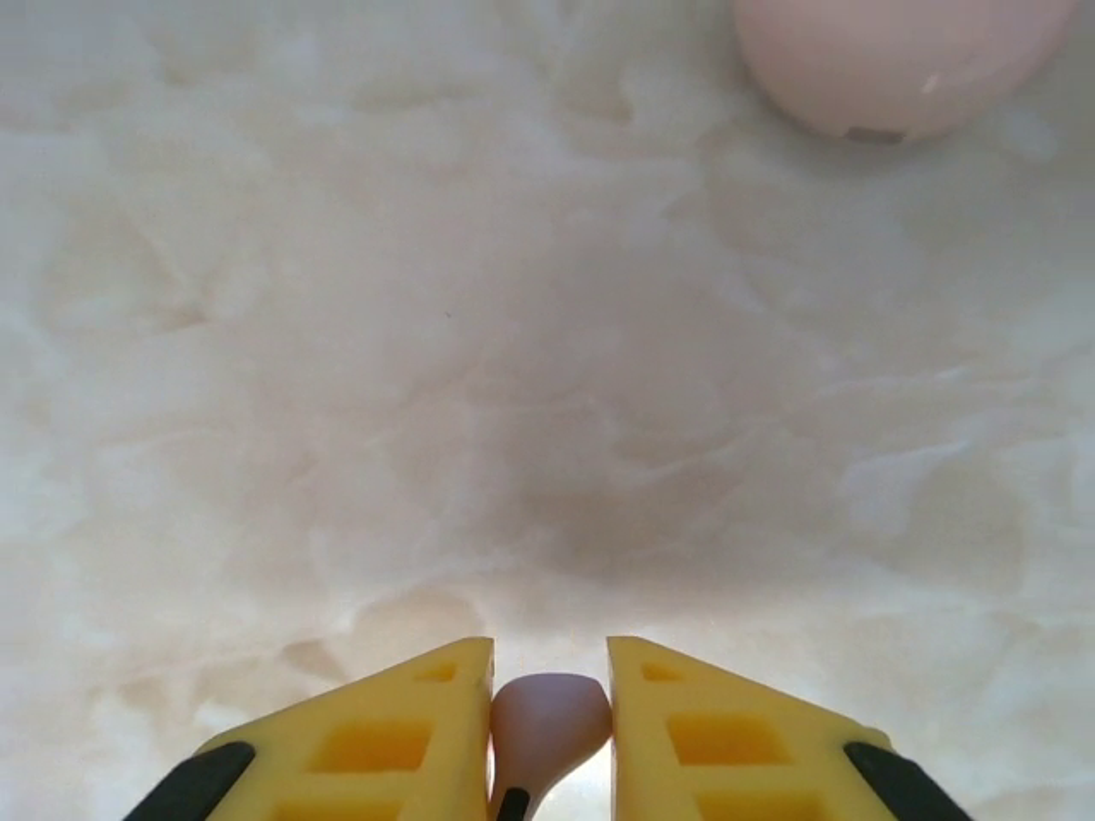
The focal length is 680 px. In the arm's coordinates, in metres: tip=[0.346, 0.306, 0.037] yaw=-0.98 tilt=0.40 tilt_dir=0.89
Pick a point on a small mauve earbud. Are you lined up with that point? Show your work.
Small mauve earbud: pixel (548, 719)
Going straight down, the gripper lands at: (552, 671)
Error right in the image ≈ 0.000 m
Error up in the image ≈ -0.004 m
Image right, in the arm's axes = (cos(yaw), sin(yaw)) = (cos(-0.98), sin(-0.98)) = (0.557, -0.830)
Image up, in the arm's axes = (-sin(yaw), cos(yaw)) = (0.830, 0.557)
Move = error right × image right + error up × image up = 0.000 × (0.557, -0.830) + (-0.004) × (0.830, 0.557) = (-0.003, -0.002) m
Target = tip + move = (0.346, 0.306) + (-0.003, -0.002) = (0.343, 0.304) m
Distance to move = √((-0.003)² + (-0.002)²) = 0.004 m
Lined up (within 0.02 m)? 0.004 < 0.02, so yes
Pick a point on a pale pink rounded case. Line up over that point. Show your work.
Pale pink rounded case: pixel (899, 60)
Going straight down, the gripper lands at: (552, 671)
Error right in the image ≈ 0.048 m
Error up in the image ≈ 0.086 m
Image right, in the arm's axes = (cos(yaw), sin(yaw)) = (cos(-0.98), sin(-0.98)) = (0.557, -0.830)
Image up, in the arm's axes = (-sin(yaw), cos(yaw)) = (0.830, 0.557)
Move = error right × image right + error up × image up = 0.048 × (0.557, -0.830) + 0.086 × (0.830, 0.557) = (0.098, 0.008) m
Target = tip + move = (0.346, 0.306) + (0.098, 0.008) = (0.444, 0.314) m
Distance to move = √(0.098² + 0.008²) = 0.098 m
Lined up before the move (within 0.02 m)? 0.098 ≥ 0.02, so no
